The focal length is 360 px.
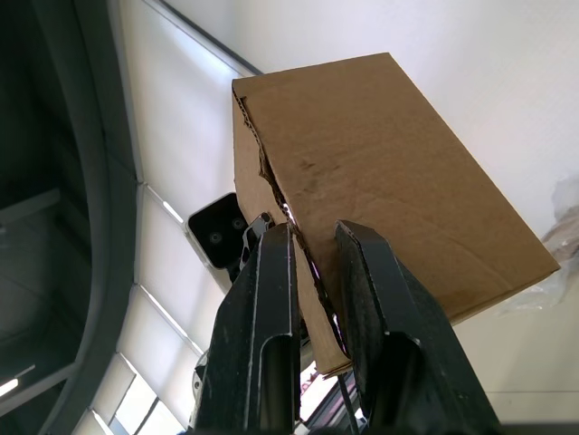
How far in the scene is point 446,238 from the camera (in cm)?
10.8

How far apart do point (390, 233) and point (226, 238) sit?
13.6 centimetres

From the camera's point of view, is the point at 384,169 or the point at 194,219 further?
the point at 194,219

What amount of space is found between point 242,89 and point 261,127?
0.79 inches

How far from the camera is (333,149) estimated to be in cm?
12.1

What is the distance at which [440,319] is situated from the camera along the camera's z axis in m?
0.065

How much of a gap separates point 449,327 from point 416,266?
0.040m

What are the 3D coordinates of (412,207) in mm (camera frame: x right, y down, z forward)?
(39, -3, 112)

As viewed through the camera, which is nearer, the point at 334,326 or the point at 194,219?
the point at 334,326

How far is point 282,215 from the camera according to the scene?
118mm

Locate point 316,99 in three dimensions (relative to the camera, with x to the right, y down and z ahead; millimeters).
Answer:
(10, -44, 132)

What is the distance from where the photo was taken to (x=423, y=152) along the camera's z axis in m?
0.125

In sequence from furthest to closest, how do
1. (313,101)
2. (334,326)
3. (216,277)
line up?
(216,277)
(313,101)
(334,326)

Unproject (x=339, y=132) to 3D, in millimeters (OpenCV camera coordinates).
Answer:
(18, -30, 126)

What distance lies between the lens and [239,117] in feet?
0.426

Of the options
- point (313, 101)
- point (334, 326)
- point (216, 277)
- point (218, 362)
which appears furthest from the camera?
point (216, 277)

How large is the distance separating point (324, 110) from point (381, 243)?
68 mm

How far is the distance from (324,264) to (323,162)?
3.6cm

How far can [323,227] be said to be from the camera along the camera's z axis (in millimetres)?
107

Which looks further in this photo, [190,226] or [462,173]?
[190,226]

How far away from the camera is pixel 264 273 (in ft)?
0.239

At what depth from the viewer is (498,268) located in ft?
0.341
